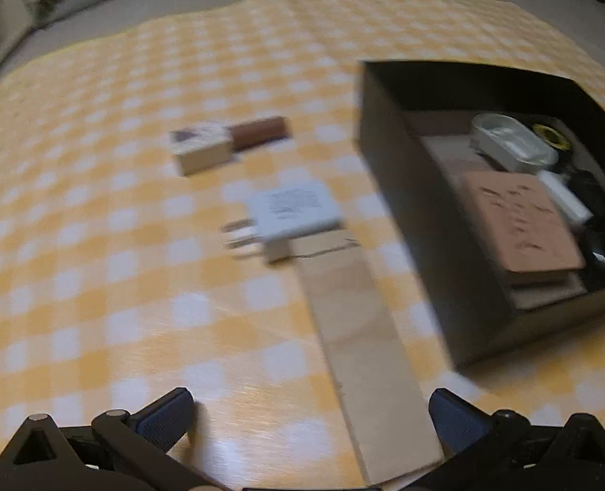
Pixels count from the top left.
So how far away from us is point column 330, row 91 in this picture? 29.7 centimeters.
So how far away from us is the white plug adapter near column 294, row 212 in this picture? 18.8 centimeters.
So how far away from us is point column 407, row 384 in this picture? 13.9 centimeters.
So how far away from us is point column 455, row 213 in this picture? 13.6 centimeters.
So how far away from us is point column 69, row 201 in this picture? 22.5 centimeters.
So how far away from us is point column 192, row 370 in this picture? 15.7 centimeters.
